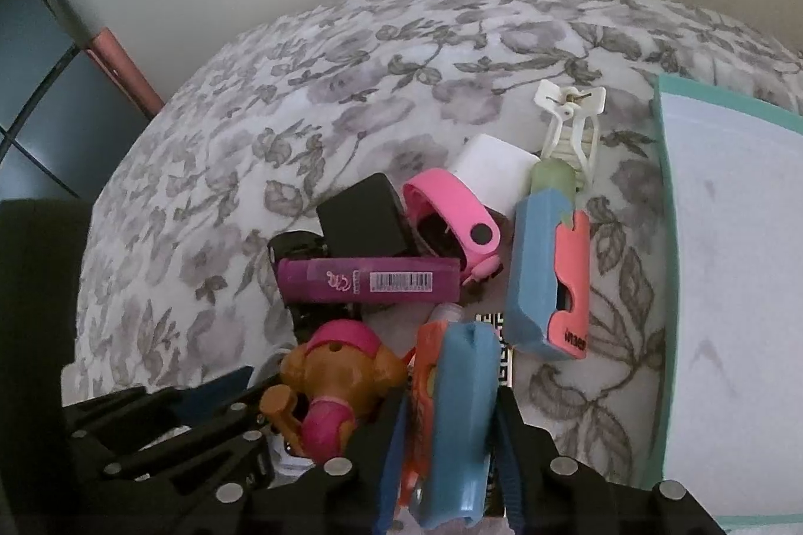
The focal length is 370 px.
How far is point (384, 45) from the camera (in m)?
0.30
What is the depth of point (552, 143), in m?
0.16
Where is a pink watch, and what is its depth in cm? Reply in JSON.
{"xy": [450, 221], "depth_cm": 13.6}
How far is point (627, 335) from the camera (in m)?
0.15
